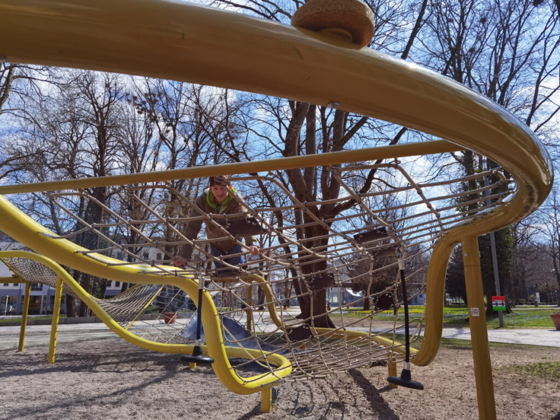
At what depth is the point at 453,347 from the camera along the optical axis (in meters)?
6.18

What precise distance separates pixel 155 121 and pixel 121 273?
11.9m

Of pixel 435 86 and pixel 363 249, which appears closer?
pixel 435 86

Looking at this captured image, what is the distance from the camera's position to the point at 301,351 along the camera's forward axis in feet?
10.9

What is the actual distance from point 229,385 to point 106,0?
2302 mm

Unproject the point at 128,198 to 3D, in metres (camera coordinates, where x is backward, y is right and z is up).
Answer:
(-12.74, -4.83, 0.36)

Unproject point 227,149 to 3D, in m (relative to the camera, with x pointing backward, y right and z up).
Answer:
(-12.14, -1.61, 1.84)

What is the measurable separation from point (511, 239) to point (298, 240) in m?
14.7

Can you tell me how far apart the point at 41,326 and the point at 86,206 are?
5.82 m

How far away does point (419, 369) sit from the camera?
441cm

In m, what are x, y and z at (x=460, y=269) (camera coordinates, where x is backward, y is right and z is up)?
(-27.50, 12.45, -4.13)

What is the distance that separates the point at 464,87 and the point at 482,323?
1171mm

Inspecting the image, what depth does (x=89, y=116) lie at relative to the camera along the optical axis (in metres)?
14.8

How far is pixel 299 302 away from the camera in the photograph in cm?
802

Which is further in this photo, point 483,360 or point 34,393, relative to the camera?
point 34,393

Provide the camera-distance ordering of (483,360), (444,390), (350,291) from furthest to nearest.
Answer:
(350,291)
(444,390)
(483,360)

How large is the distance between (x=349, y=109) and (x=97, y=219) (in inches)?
663

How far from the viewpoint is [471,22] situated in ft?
31.7

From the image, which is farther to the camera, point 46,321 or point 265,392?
point 46,321

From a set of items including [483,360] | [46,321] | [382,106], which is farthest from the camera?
[46,321]

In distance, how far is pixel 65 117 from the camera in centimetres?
1402

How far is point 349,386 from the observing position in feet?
12.3

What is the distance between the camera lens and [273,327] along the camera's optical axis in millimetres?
8617
